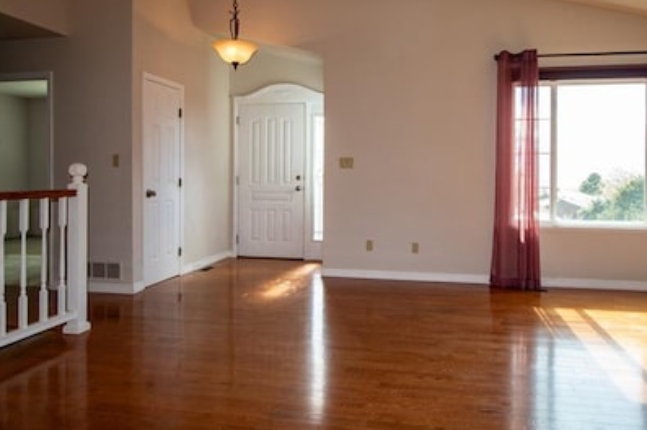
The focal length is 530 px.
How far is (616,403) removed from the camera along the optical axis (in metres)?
2.58

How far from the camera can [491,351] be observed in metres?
3.38

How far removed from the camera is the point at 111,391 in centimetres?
291

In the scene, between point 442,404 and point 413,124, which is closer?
point 442,404

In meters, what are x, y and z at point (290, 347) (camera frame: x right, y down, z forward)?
(-0.20, 0.86, 3.54)

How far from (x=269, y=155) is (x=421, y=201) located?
236 cm

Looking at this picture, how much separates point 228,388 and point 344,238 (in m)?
3.05

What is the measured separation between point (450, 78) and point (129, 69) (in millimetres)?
3145

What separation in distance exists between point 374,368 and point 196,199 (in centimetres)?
384

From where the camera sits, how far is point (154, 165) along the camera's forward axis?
5485mm

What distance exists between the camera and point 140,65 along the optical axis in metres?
5.16

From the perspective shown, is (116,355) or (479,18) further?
(479,18)

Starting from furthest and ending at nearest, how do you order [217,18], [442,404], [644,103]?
1. [217,18]
2. [644,103]
3. [442,404]

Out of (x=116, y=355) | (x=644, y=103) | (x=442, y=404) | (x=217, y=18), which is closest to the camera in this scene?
(x=442, y=404)

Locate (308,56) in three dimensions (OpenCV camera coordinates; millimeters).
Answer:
(-155, -1816, 5940)

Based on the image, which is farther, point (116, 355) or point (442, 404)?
point (116, 355)

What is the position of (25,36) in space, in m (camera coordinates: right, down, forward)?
(-2.85, -1.73, 5.23)

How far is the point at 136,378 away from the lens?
3085mm

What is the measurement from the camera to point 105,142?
5.17 metres

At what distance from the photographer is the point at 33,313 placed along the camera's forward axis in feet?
14.8

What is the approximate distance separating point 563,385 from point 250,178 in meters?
5.04

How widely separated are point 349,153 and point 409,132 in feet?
2.27

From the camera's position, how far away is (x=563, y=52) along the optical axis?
5005mm
